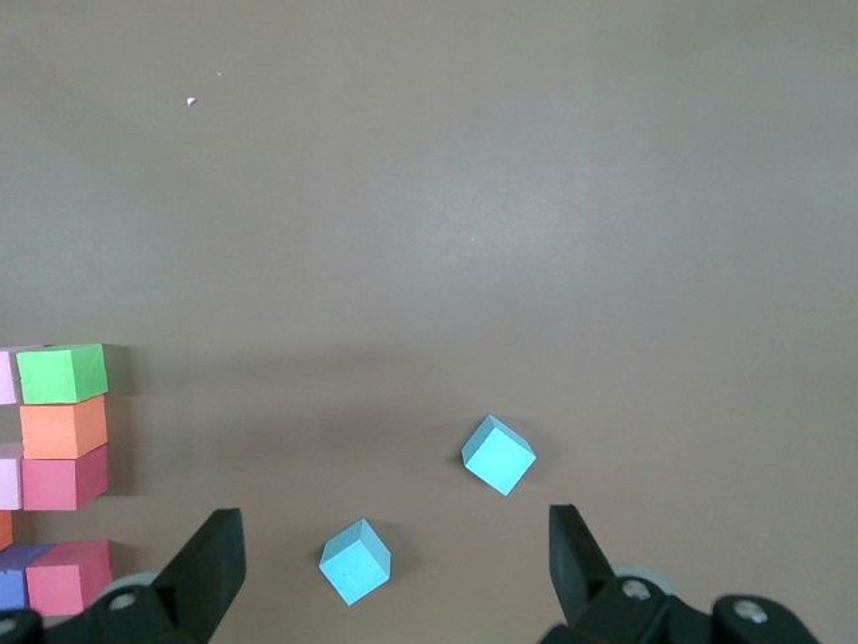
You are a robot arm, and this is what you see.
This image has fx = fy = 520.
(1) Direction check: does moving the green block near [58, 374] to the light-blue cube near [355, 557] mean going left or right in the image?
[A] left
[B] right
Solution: B
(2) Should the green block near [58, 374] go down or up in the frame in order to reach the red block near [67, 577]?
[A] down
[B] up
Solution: A
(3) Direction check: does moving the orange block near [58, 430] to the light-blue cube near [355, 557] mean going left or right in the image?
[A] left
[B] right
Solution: B
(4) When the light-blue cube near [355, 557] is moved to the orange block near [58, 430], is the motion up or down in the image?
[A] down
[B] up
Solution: B
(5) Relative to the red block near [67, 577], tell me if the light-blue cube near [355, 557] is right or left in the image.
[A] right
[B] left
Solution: A
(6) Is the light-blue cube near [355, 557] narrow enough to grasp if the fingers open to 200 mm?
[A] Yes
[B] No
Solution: A
